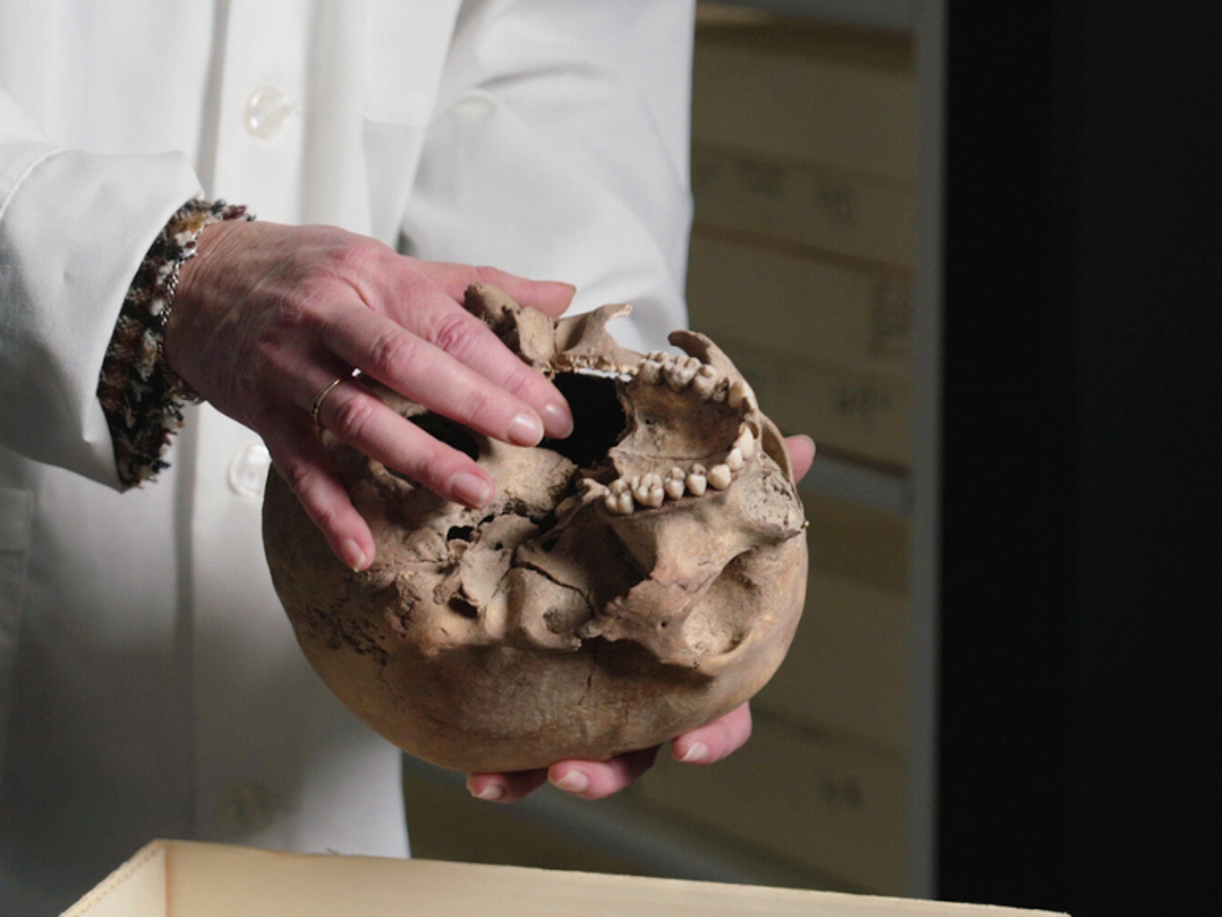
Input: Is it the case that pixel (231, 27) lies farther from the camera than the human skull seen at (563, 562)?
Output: Yes.
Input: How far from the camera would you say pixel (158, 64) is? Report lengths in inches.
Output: 31.9
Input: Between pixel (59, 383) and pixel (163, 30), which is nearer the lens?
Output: pixel (59, 383)
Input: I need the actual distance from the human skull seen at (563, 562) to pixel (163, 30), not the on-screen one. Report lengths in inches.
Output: 11.3
